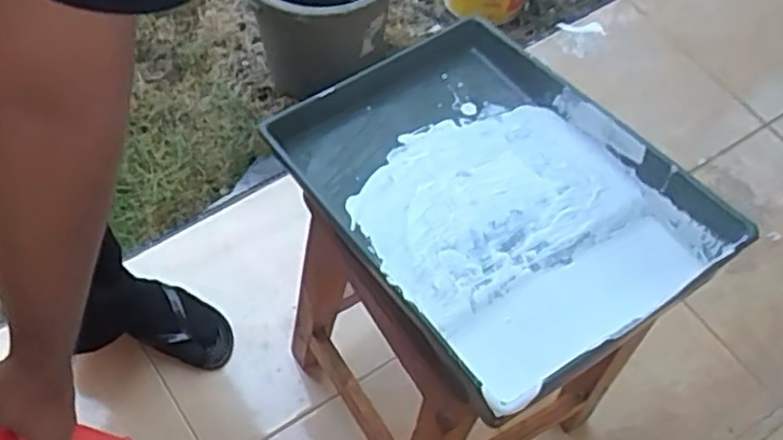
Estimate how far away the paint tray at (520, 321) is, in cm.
67.4
